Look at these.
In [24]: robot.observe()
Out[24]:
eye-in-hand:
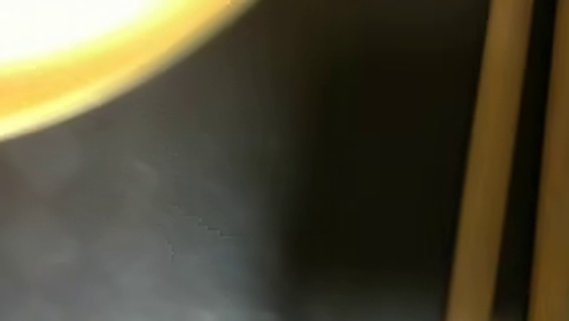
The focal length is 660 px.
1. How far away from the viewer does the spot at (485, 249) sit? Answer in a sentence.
In this image, the depth of the spot at (485, 249) is roughly 10.8 cm.
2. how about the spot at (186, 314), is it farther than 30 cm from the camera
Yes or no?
no
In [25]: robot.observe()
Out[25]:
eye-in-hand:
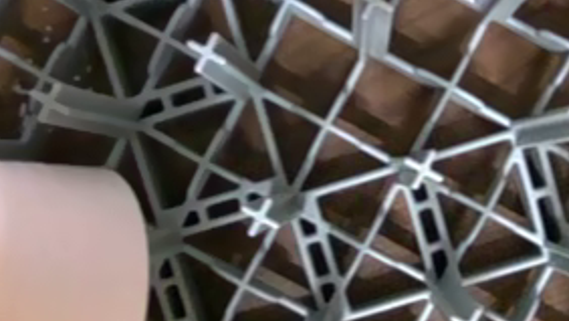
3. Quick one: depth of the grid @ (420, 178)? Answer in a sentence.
Looking through the camera, the grid @ (420, 178) is about 27.6 cm away.
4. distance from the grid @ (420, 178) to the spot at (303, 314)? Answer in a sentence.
The grid @ (420, 178) and the spot at (303, 314) sit about 7.7 cm from each other.
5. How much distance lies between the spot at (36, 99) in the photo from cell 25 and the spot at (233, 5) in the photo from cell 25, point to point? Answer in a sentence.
The distance of the spot at (36, 99) in the photo from cell 25 from the spot at (233, 5) in the photo from cell 25 is about 8.7 cm.
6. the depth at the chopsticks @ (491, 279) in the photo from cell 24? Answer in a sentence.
The picture puts the chopsticks @ (491, 279) in the photo from cell 24 at a depth of 10.8 cm.
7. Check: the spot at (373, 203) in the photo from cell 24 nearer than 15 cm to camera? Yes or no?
yes
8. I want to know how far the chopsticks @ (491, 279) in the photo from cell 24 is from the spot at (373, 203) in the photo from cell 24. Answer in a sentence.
The real-world distance between the chopsticks @ (491, 279) in the photo from cell 24 and the spot at (373, 203) in the photo from cell 24 is approximately 2.4 cm.
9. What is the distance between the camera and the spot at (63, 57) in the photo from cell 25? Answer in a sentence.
From where the picture was taken, the spot at (63, 57) in the photo from cell 25 is about 29.3 cm away.
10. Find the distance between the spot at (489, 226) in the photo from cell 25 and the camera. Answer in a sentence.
The z-distance from the camera to the spot at (489, 226) in the photo from cell 25 is 27.7 cm.
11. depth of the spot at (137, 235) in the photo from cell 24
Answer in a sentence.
The camera sees the spot at (137, 235) in the photo from cell 24 at a depth of 12.1 cm.
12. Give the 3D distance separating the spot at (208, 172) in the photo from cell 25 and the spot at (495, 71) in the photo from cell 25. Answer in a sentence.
A straight line from the spot at (208, 172) in the photo from cell 25 to the spot at (495, 71) in the photo from cell 25 would be 13.0 cm long.
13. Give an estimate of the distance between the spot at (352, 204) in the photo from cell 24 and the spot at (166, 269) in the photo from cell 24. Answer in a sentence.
The spot at (166, 269) in the photo from cell 24 lies at a distance from the spot at (352, 204) in the photo from cell 24 of about 3.6 cm.
